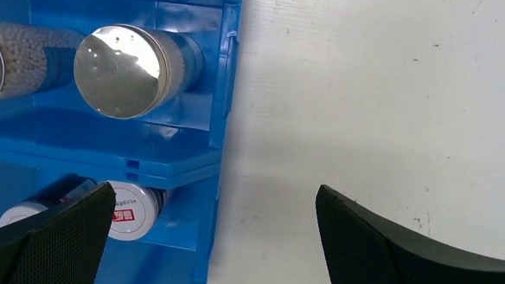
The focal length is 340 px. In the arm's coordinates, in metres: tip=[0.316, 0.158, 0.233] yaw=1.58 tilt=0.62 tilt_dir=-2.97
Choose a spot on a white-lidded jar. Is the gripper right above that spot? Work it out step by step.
White-lidded jar: pixel (138, 205)
Spot straight below the gripper: (247, 113)
Offset right in the picture ~ -0.088 m
Offset up in the picture ~ -0.067 m
Picture right, in the arm's axes = (cos(yaw), sin(yaw)) = (cos(1.58), sin(1.58)) = (-0.009, 1.000)
Picture up, in the arm's axes = (-sin(yaw), cos(yaw)) = (-1.000, -0.009)
Move = offset right * picture right + offset up * picture up = -0.088 * (-0.009, 1.000) + (-0.067) * (-1.000, -0.009) = (0.068, -0.087) m
Goal = tip + move = (0.316, 0.158) + (0.068, -0.087) = (0.384, 0.071) m
Distance to move = sqrt(0.068**2 + (-0.087)**2) = 0.110 m
Lined up (within 0.02 m)? 0.110 >= 0.02, so no
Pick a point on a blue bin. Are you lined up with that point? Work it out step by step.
Blue bin: pixel (14, 145)
Spot straight below the gripper: (247, 113)
Offset right in the picture ~ -0.185 m
Offset up in the picture ~ -0.012 m
Picture right, in the arm's axes = (cos(yaw), sin(yaw)) = (cos(1.58), sin(1.58)) = (-0.009, 1.000)
Picture up, in the arm's axes = (-sin(yaw), cos(yaw)) = (-1.000, -0.009)
Move = offset right * picture right + offset up * picture up = -0.185 * (-0.009, 1.000) + (-0.012) * (-1.000, -0.009) = (0.014, -0.185) m
Goal = tip + move = (0.316, 0.158) + (0.014, -0.185) = (0.330, -0.027) m
Distance to move = sqrt(0.014**2 + (-0.185)**2) = 0.186 m
Lined up (within 0.02 m)? 0.186 >= 0.02, so no
